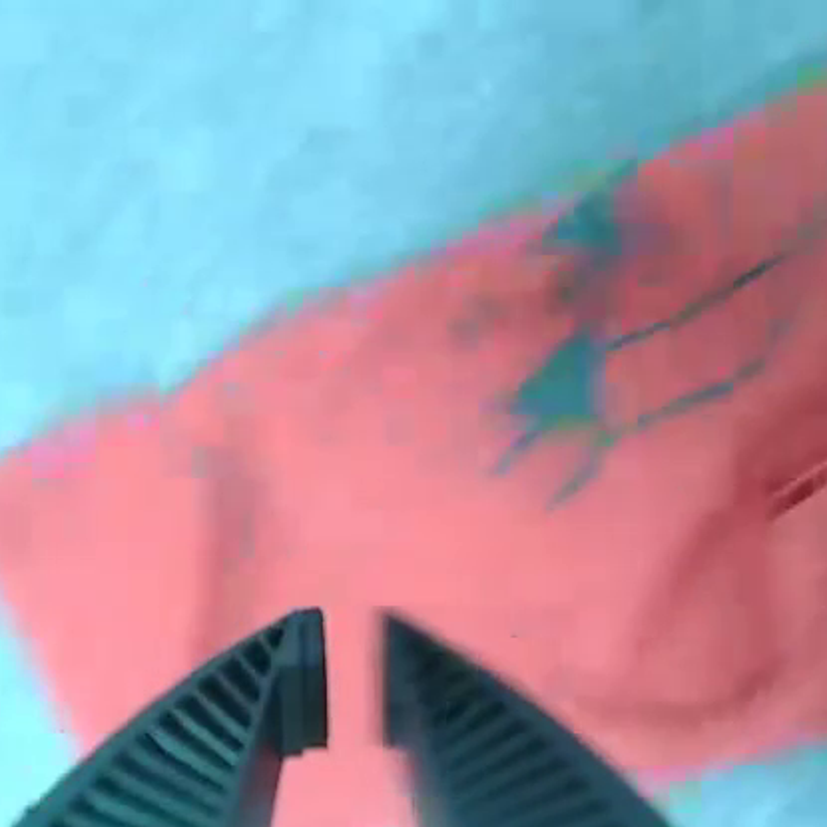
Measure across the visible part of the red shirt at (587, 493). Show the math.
Physical size ~ 14.7 cm
Edges: (469, 236), (711, 762)
Apparent size = sqrt((711 - 469)**2 + (762 - 236)**2) = 579 px
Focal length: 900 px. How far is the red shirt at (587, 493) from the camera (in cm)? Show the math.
Depth = focal length * physical size / apparent size = 900 * 14.7 / 579 = 22.8 cm
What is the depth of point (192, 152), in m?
0.25
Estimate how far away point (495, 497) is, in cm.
23.4
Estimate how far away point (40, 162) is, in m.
0.26
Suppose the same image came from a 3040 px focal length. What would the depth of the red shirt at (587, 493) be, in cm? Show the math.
Depth = focal length * physical size / apparent size = 3040 * 14.7 / 579 = 77.2 cm
